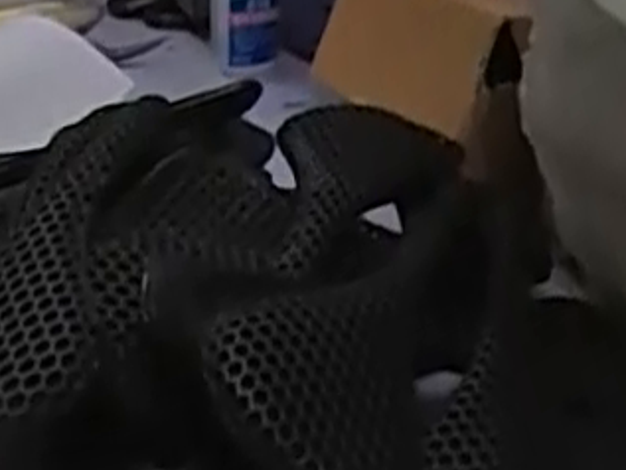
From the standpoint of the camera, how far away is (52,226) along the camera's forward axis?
1.443 feet

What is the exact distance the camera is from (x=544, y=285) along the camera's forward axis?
527 mm

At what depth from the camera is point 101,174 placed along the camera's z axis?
469 millimetres

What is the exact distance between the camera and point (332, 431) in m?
0.371

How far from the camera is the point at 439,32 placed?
719 mm

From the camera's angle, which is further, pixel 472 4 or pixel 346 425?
pixel 472 4

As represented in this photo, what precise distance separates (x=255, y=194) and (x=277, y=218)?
0.014 metres

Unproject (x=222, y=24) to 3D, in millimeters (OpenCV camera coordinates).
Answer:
(-60, -139, 838)

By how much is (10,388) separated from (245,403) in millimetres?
106

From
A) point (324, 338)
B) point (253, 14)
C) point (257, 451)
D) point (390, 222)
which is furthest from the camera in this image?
point (253, 14)

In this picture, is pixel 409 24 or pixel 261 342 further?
pixel 409 24

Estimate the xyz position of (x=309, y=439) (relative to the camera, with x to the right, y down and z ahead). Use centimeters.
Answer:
(-0.1, 5.8, 36.7)

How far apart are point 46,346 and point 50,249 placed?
33mm

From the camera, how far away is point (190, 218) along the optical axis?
0.496 meters

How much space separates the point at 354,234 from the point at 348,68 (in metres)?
0.227

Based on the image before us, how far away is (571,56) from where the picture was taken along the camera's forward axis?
0.514 m

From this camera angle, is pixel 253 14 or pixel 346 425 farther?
pixel 253 14

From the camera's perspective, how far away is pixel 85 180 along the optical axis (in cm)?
46.3

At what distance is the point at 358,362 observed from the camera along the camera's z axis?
0.398 meters

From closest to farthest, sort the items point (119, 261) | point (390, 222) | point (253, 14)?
point (119, 261) < point (390, 222) < point (253, 14)

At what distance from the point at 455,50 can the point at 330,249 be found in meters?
0.291

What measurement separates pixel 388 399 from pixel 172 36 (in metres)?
0.560

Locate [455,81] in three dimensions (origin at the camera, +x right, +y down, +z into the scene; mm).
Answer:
(82, -88, 739)
